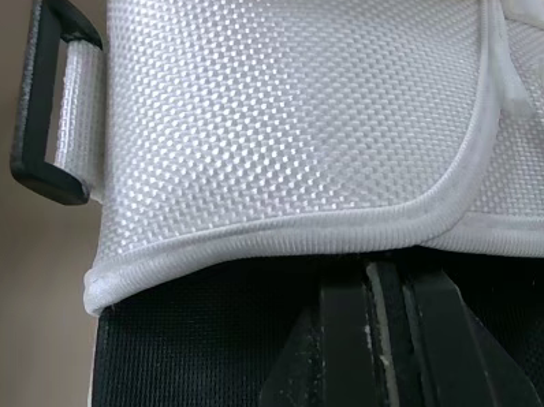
The camera is separated from the spot at pixel <365, 257> by 8 centimetres.
The camera is separated from the spot at pixel <30, 100> by 9 centimetres.
The camera is separated from the spot at pixel <338, 135> by 8 centimetres.
The camera is separated from the spot at pixel <66, 385> by 11 centimetres.
The camera is separated from the spot at pixel <253, 213> by 8 centimetres.
The camera is separated from the spot at pixel <164, 327> by 10 centimetres.
The depth of the spot at pixel <424, 331> is 6 centimetres.
The Euclidean distance from the spot at pixel <30, 100> to the spot at pixel <66, 385> measures 6 centimetres.
